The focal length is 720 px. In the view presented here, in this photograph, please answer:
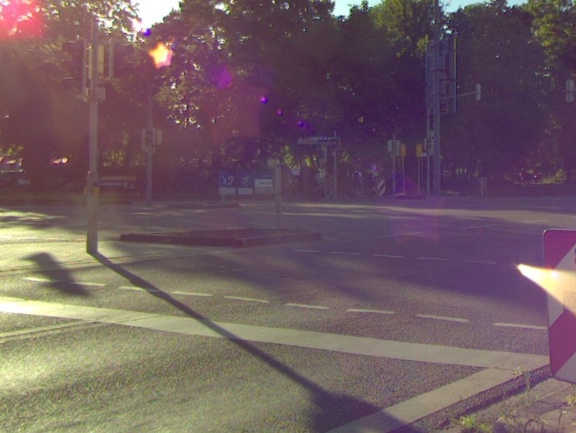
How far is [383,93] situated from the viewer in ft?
180

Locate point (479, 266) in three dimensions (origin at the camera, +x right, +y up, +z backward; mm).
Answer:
(2595, -648, -9689)

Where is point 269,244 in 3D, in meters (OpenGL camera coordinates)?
(-0.29, -0.43, -12.23)

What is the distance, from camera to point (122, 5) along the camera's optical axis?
55.3m

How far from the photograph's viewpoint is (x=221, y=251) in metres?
11.2

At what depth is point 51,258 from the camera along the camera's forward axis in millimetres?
10389

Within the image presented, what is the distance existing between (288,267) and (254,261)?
2.51ft

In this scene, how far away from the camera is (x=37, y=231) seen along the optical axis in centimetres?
1509

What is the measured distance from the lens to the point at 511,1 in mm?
64169

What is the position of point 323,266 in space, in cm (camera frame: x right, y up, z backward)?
(49, -63, -971)

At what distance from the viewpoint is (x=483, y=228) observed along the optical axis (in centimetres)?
1538

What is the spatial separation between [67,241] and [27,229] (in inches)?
135

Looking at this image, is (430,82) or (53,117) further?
(53,117)

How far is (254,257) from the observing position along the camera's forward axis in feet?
34.4

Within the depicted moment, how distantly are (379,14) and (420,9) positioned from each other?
15.1 ft

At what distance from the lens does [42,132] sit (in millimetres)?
53730

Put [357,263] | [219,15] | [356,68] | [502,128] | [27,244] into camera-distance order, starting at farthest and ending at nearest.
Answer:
[502,128] > [219,15] > [356,68] > [27,244] > [357,263]

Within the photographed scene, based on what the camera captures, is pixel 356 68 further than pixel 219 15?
No

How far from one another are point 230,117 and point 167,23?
54.8ft

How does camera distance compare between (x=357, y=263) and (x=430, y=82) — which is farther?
(x=430, y=82)

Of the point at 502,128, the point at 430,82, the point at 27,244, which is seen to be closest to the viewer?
the point at 27,244

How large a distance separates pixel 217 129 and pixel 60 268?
4066 centimetres

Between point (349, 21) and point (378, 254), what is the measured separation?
149 ft
